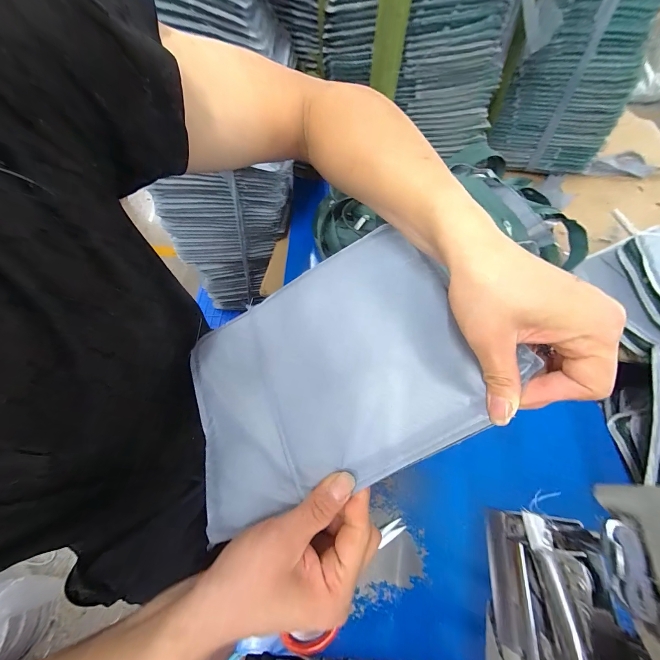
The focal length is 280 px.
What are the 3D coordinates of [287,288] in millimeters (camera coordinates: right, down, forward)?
(-50, -48, 331)

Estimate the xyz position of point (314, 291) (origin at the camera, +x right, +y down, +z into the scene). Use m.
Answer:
(-0.018, -0.043, 0.319)

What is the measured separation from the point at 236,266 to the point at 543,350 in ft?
2.320

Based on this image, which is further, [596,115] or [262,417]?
[596,115]

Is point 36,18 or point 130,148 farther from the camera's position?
point 130,148

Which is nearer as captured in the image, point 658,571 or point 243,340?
point 658,571

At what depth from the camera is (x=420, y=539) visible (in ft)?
1.293

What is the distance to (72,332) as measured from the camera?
0.617 feet

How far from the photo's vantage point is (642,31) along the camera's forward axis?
1.608 ft

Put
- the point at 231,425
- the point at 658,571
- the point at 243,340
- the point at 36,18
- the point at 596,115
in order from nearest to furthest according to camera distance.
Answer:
1. the point at 658,571
2. the point at 36,18
3. the point at 231,425
4. the point at 243,340
5. the point at 596,115

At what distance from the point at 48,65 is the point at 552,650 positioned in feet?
1.492

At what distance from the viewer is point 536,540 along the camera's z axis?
7.36 inches

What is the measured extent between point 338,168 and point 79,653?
43.4cm

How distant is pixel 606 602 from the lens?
0.180 meters

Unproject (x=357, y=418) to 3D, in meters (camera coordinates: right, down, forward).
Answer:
(0.023, 0.076, 0.242)

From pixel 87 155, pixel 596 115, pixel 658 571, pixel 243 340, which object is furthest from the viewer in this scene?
pixel 596 115

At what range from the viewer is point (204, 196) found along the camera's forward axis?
0.595m

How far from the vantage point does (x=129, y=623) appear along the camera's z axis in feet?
0.667

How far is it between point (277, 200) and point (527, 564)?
64.8cm

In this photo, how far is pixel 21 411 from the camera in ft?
0.552

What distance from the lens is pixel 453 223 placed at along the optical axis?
7.64 inches

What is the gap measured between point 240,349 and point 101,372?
0.415 ft

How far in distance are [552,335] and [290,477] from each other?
0.214m
